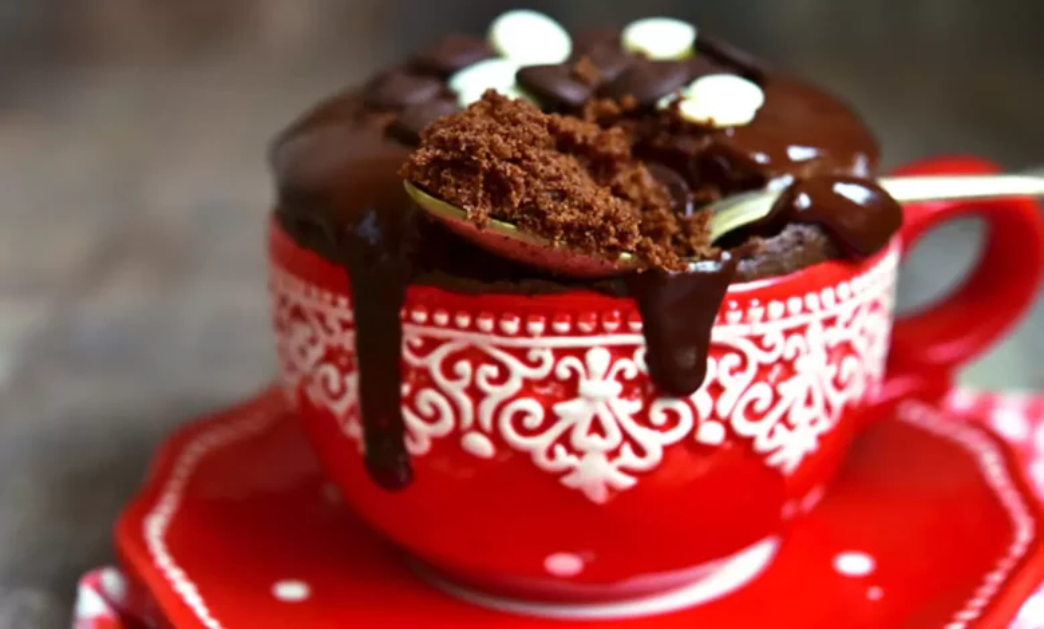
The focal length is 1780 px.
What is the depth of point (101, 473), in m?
0.355
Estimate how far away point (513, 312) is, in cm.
26.1
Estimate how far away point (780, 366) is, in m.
0.271
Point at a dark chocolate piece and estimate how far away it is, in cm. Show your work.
Pixel: (648, 80)
Edges: (602, 91), (688, 71)
Size in pixels = √((688 − 602)² + (91 − 71)²) = 88 px
Physical size ≈ 1.4 cm
Depth = focal length × physical size / size in pixels = 1780 × 1.4 / 88 = 28.3 cm
